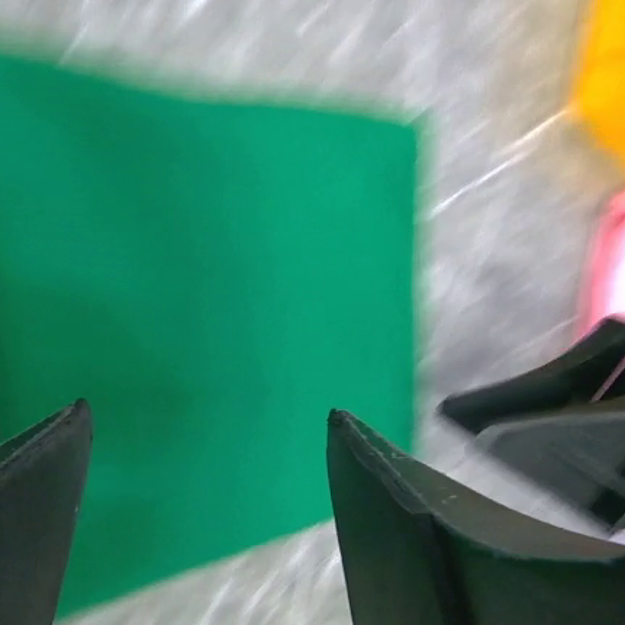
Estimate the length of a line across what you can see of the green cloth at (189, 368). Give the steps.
Physical size ≈ 21.6 cm
Edges: (189, 97), (189, 567)
Size in the image = 567 - 97 = 470 px
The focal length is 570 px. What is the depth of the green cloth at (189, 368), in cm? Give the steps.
Depth = focal length × physical size / size in the image = 570 × 21.6 / 470 = 26.2 cm
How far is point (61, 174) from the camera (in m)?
0.21
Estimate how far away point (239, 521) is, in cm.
29.0
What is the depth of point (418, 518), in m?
0.08
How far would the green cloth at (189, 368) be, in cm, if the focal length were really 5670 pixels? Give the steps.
Depth = focal length × physical size / size in the image = 5670 × 21.6 / 470 = 260.6 cm
